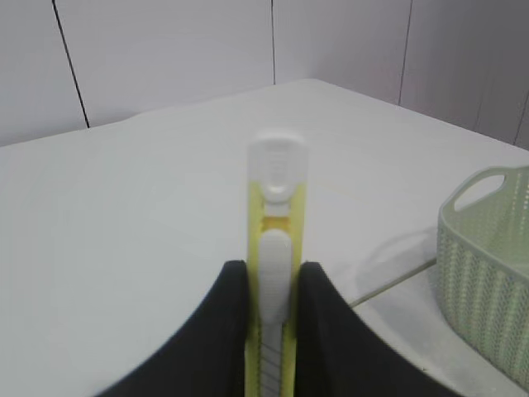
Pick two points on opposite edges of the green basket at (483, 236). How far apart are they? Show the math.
True size ≈ 13.2 cm
Opposite edges: (483, 170), (483, 355)
Size in the image = 355 - 170 = 185 px
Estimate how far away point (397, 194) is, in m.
0.479
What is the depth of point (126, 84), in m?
0.749
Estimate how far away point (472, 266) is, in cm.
25.5
